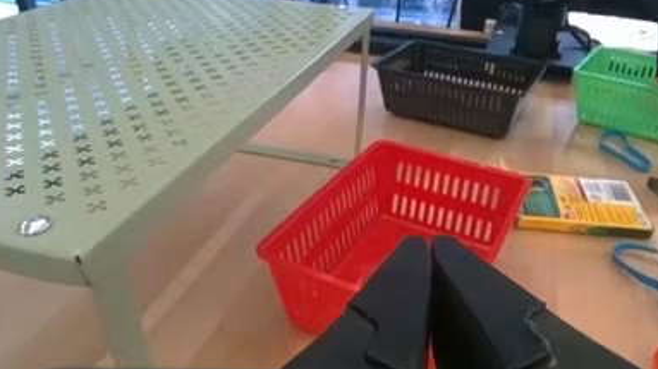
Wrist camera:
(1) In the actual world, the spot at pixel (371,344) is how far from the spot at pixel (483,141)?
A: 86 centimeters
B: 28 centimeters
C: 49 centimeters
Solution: C
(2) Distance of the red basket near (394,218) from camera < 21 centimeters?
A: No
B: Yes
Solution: A
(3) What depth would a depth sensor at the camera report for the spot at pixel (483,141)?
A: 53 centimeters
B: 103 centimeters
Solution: A
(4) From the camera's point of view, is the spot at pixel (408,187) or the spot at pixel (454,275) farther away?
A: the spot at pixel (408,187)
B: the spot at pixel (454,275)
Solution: A
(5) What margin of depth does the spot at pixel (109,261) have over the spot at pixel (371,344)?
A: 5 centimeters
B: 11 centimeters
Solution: B
